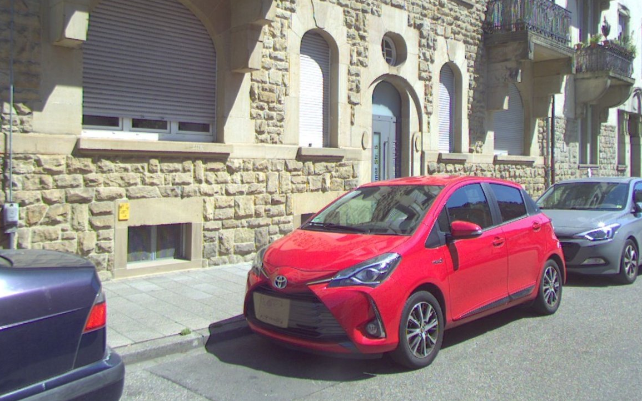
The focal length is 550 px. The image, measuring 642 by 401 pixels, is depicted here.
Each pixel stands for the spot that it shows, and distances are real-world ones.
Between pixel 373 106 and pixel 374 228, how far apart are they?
652 cm

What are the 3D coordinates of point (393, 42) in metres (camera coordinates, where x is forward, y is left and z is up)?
(11.59, -1.49, 3.19)

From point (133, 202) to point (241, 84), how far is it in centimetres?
249

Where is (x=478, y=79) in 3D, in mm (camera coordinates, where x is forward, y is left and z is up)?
(13507, -3731, 2794)

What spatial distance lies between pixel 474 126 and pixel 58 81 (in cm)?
995

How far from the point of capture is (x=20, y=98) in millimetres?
5945

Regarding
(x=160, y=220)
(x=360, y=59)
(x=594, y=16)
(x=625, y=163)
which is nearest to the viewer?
(x=160, y=220)

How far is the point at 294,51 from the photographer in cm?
910

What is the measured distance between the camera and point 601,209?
8.49 metres

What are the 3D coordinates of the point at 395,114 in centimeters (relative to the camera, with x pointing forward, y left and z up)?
(1167, -153, 175)

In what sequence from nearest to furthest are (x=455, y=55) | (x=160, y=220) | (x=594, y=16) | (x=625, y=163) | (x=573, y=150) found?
(x=160, y=220) → (x=455, y=55) → (x=573, y=150) → (x=594, y=16) → (x=625, y=163)

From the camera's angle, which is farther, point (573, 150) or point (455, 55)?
point (573, 150)

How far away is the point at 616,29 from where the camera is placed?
68.4 feet

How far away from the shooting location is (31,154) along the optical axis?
607 centimetres

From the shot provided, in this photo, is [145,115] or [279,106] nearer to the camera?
[145,115]

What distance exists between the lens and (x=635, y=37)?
22575 mm

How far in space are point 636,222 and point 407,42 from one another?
537 cm

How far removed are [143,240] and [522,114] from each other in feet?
39.9

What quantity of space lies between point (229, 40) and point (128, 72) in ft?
5.55

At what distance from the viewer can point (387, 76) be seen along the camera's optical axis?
1133 centimetres

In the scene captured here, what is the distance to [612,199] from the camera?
10.3 meters

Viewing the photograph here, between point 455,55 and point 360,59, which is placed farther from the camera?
point 455,55

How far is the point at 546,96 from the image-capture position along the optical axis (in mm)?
15887
